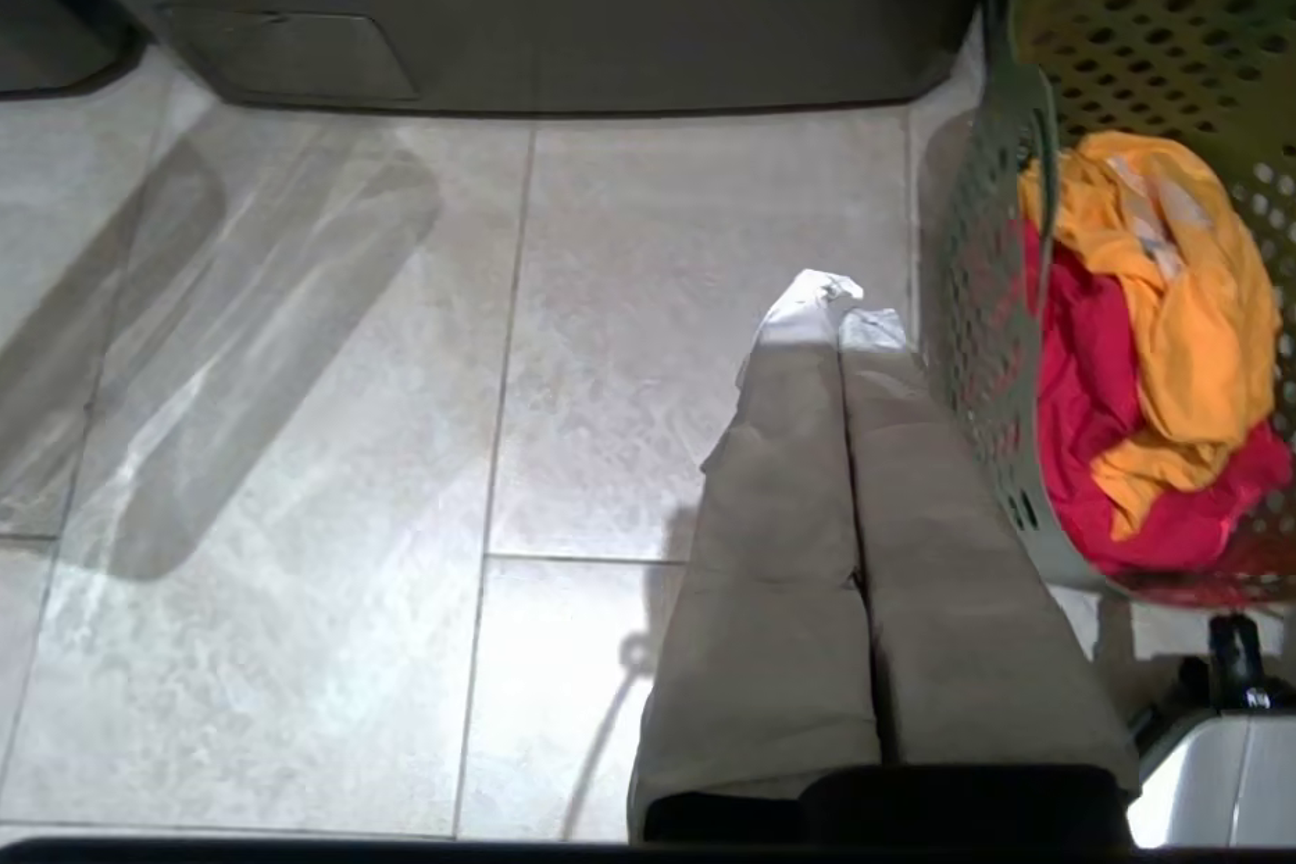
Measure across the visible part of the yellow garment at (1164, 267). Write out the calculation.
True size ≈ 27.0 cm
Edge pixels: (1143, 137), (1201, 488)
Size in pixels = √((1201 - 1143)² + (488 - 137)²) = 356 px
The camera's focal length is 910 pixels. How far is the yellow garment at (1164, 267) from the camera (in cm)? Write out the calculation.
Distance from the camera = focal length × true size / size in pixels = 910 × 27.0 / 356 = 69.0 cm
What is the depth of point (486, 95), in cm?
76.2
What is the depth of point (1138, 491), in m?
0.641
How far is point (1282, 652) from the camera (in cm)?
70.1
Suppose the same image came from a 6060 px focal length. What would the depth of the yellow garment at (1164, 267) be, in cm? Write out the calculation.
Distance from the camera = focal length × true size / size in pixels = 6060 × 27.0 / 356 = 459.6 cm
